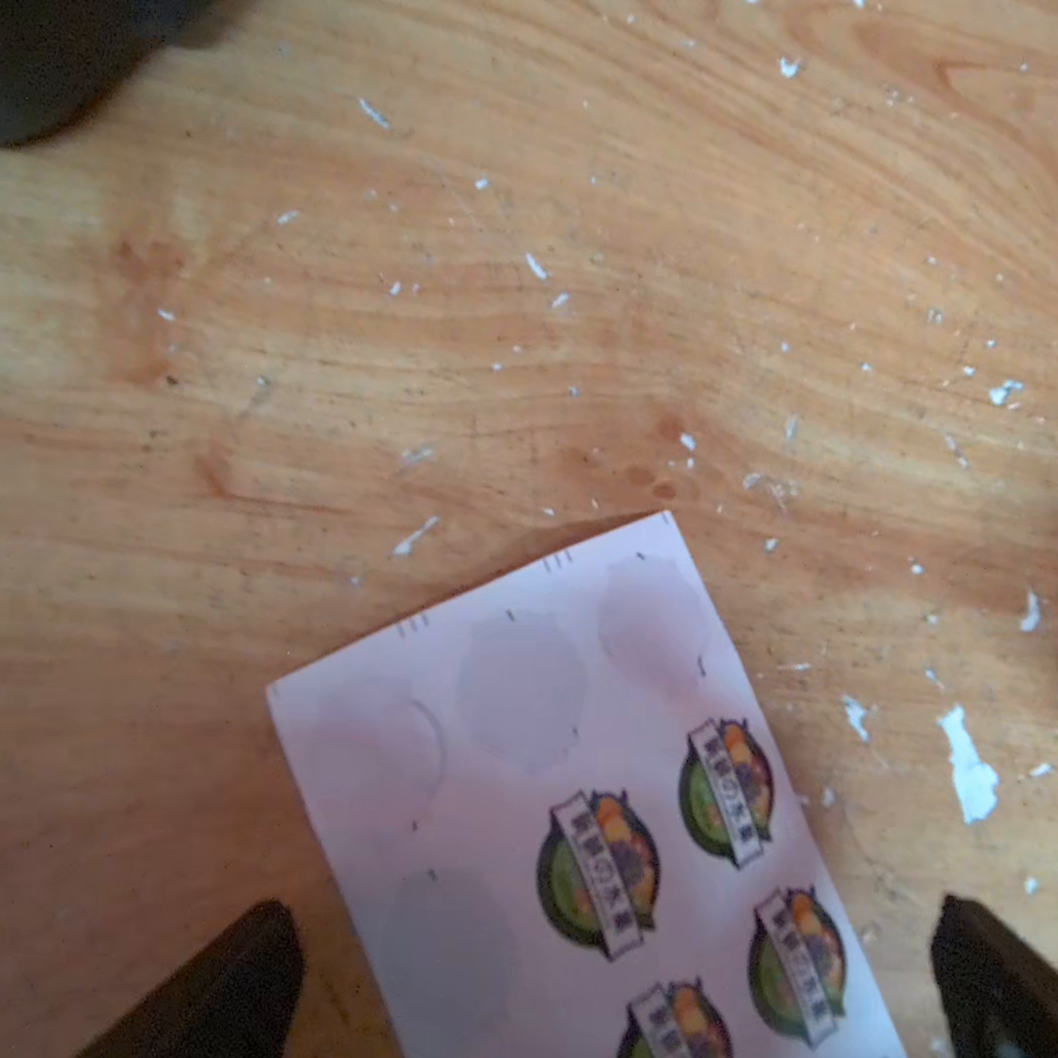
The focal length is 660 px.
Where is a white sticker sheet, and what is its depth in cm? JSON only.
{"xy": [552, 771], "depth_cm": 10.8}
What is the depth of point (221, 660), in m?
0.102
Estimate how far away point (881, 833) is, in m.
0.119
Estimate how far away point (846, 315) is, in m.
0.136
